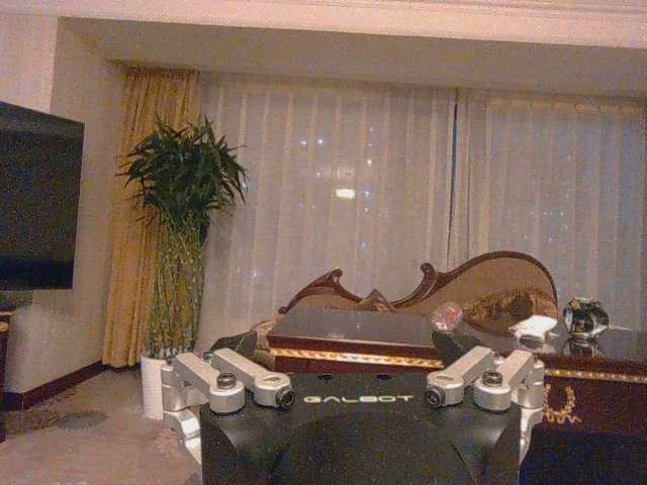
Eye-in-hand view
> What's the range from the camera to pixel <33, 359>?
237.6 cm
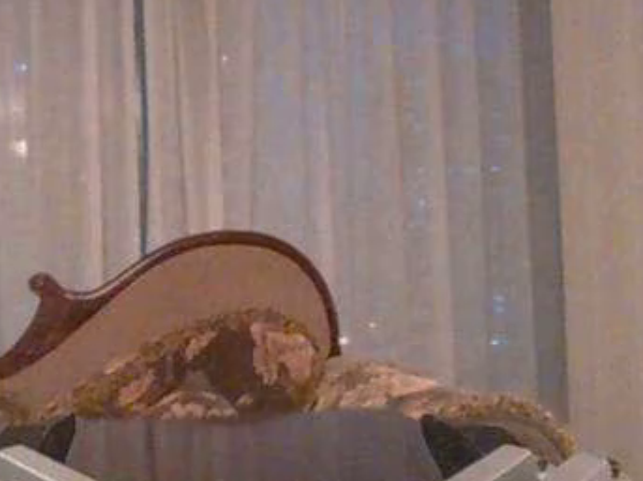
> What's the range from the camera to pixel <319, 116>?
285.0 cm
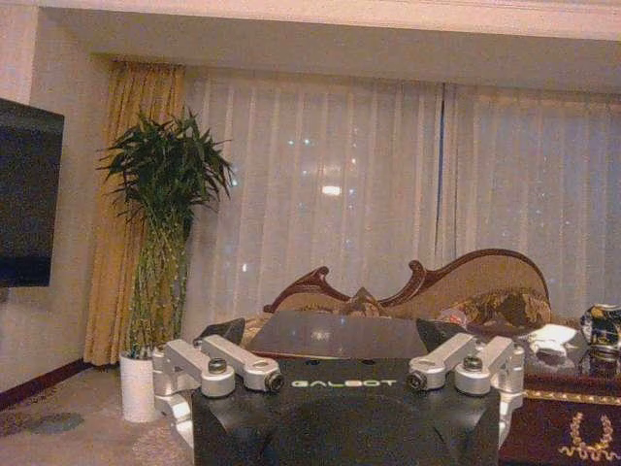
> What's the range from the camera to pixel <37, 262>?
206.0 cm
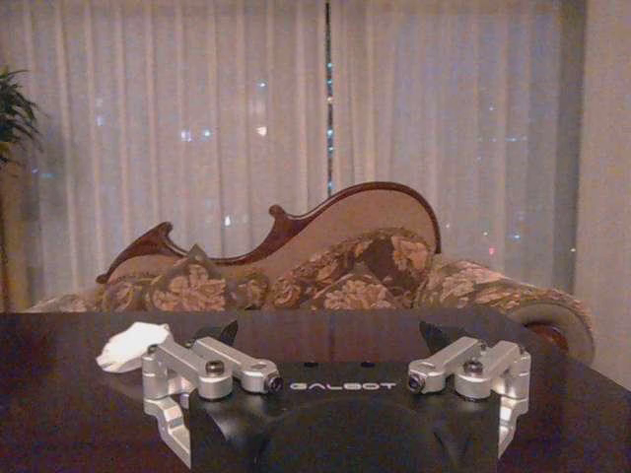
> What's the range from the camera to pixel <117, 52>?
245.3 cm
